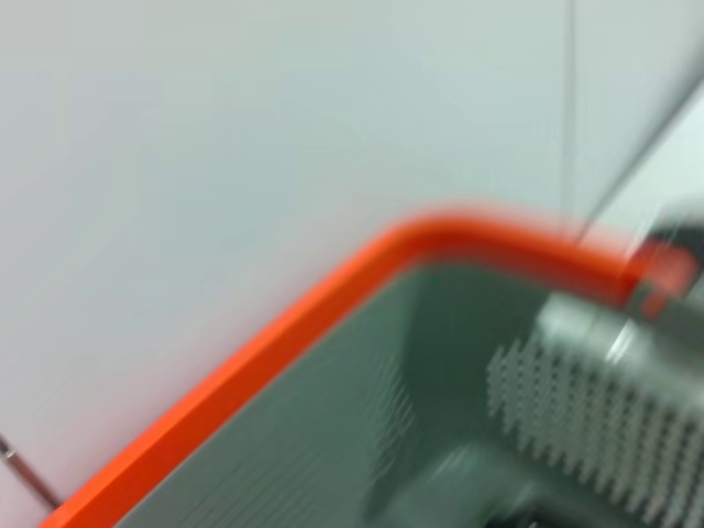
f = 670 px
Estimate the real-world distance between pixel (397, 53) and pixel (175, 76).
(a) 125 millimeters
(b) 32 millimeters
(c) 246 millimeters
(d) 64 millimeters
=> a
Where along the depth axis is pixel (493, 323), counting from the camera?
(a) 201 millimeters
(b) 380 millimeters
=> b
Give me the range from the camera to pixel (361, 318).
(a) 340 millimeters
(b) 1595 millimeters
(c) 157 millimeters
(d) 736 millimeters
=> a
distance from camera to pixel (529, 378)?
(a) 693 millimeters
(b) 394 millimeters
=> b
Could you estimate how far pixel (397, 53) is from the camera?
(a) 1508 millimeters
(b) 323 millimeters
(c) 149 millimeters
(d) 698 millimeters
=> b
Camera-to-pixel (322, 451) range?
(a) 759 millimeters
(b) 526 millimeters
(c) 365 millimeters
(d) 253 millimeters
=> c
